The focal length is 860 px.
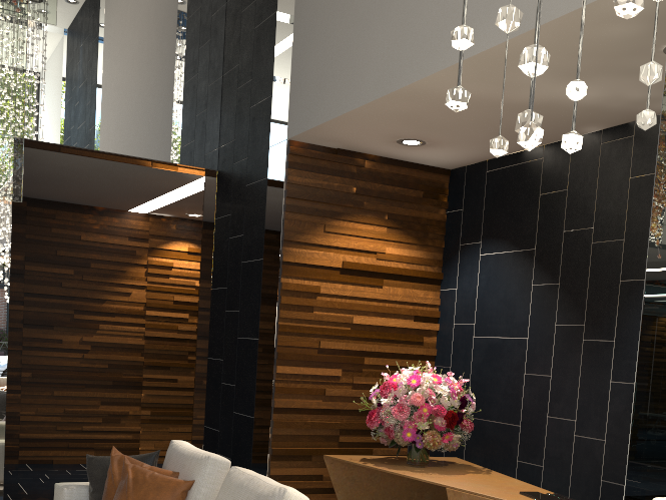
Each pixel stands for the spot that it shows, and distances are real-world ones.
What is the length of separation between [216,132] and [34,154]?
1.43 metres

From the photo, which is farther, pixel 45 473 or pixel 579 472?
pixel 45 473

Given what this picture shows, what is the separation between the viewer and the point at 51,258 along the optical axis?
9.39 meters

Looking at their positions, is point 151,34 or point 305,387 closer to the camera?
point 305,387

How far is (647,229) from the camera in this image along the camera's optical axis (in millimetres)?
4745

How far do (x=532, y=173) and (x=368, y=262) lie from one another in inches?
49.9

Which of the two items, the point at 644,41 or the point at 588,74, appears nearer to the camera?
the point at 644,41

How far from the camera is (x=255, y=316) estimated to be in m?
6.19

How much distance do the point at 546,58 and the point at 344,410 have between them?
15.9 ft

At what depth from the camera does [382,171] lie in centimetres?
628

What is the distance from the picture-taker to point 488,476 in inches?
197

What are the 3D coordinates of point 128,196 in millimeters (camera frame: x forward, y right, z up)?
(8838, -2012, 497)

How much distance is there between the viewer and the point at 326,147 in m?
6.10

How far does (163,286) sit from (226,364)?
11.4ft

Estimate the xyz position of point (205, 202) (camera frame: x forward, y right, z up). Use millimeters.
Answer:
(7404, -1052, 370)

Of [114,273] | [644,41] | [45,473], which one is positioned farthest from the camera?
[114,273]

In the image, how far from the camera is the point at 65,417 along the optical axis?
9.26 m

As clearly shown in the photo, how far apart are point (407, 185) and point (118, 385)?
4.75 meters

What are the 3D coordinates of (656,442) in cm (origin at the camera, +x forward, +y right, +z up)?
(285, 110, -64)

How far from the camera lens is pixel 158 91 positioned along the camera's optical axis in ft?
23.1

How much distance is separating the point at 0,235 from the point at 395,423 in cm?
322

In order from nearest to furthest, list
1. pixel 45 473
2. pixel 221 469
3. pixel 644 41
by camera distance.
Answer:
1. pixel 644 41
2. pixel 221 469
3. pixel 45 473

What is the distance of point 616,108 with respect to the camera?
4770 millimetres
